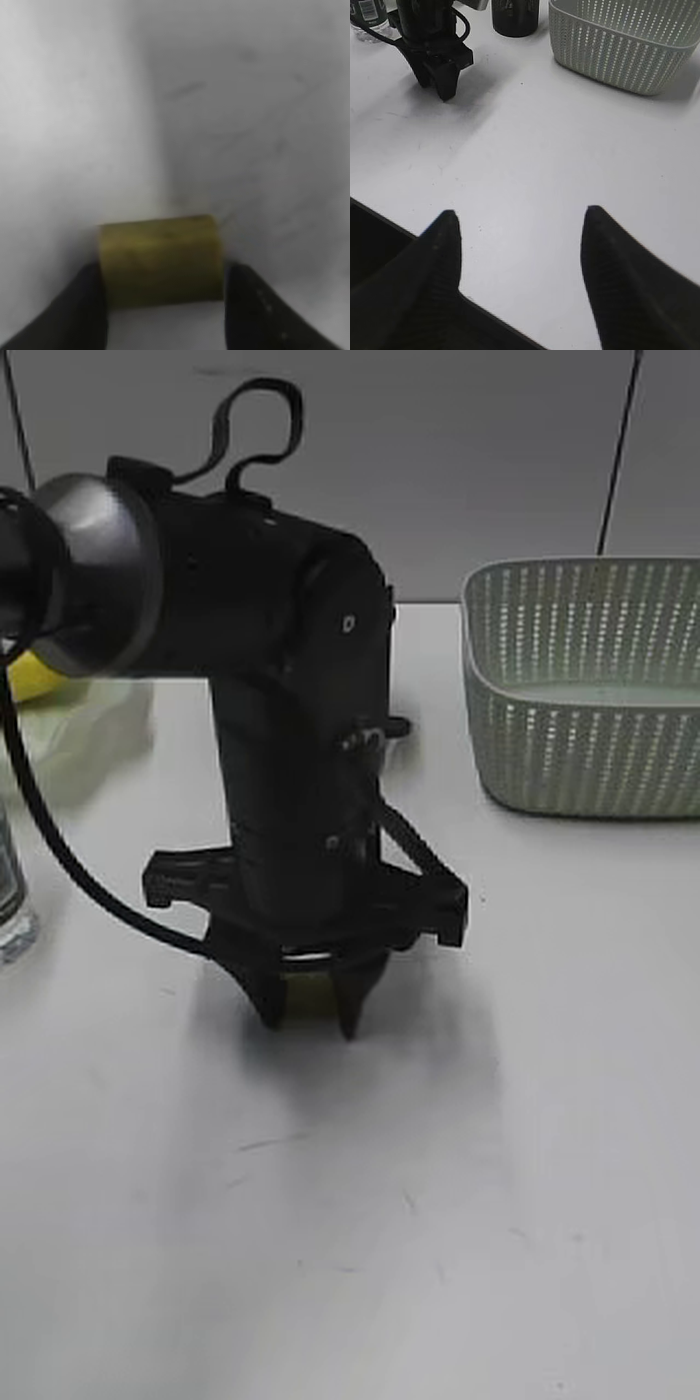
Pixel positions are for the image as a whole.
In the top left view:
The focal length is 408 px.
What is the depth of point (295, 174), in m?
0.112
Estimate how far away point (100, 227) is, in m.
0.114
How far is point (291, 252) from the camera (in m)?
0.122
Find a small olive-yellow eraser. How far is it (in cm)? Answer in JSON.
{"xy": [159, 259], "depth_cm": 10.9}
